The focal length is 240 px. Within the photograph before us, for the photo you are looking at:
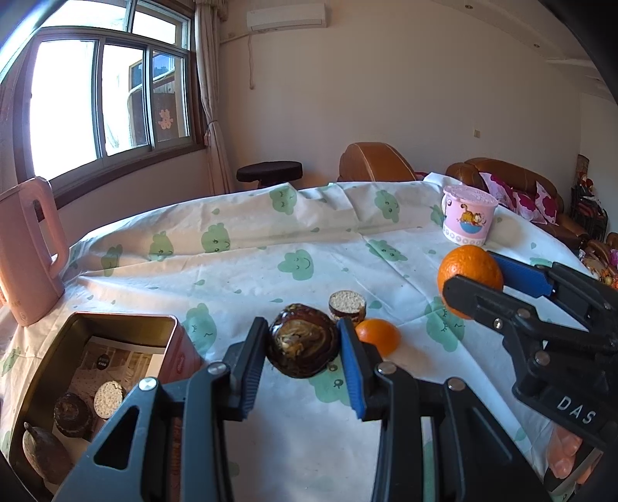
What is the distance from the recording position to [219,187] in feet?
7.011

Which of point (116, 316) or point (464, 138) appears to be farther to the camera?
point (464, 138)

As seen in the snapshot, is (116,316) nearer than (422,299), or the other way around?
(116,316)

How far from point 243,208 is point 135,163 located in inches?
53.53

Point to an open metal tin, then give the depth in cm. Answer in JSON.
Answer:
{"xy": [116, 321], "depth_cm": 16.0}

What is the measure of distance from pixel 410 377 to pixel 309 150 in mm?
2463

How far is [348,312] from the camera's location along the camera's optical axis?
0.182 meters

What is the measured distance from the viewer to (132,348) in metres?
0.175

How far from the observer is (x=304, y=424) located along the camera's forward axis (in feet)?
0.428

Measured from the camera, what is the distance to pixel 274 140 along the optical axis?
2.179 m

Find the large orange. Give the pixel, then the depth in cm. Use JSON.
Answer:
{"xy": [464, 267], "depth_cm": 10.6}

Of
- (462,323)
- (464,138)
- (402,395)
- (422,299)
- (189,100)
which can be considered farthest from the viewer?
(464,138)

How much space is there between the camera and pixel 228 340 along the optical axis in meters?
0.195

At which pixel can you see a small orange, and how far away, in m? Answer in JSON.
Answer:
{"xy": [381, 336], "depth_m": 0.163}

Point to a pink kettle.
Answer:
(27, 247)

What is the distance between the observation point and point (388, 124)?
6.518 ft

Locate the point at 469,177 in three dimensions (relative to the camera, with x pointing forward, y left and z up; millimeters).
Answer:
(1798, -1669, 865)

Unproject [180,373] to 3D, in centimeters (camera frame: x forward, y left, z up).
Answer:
(13.6, 8.5, -7.6)

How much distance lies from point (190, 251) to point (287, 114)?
2.268 m

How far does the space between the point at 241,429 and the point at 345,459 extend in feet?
0.232

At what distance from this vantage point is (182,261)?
30.2cm

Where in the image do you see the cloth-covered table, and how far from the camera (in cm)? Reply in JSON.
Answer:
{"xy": [270, 239], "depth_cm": 33.8}

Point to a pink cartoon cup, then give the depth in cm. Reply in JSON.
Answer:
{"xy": [467, 220], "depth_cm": 30.0}
